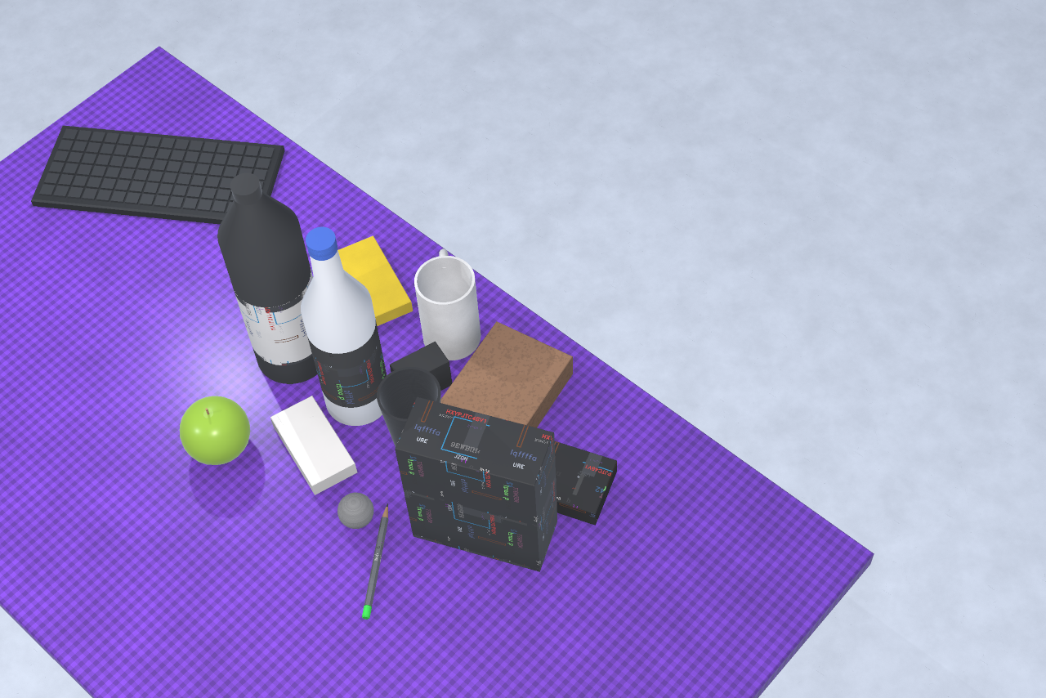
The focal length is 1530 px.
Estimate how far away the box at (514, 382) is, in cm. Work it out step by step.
True size ≈ 10.9 cm
Opposite edges: (468, 361), (554, 401)
Apparent size = √((554 - 468)² + (401 - 361)²) = 95 px
Distance = focal length × true size / apparent size = 1530 × 10.9 / 95 = 175.5 cm
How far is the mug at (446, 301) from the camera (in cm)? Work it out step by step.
True size ≈ 13.3 cm
Opposite edges: (440, 251), (455, 359)
Apparent size = √((455 - 440)² + (359 - 251)²) = 109 px
Distance = focal length × true size / apparent size = 1530 × 13.3 / 109 = 186.7 cm
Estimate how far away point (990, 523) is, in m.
2.33
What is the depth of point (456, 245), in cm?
266.7
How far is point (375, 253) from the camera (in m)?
1.88
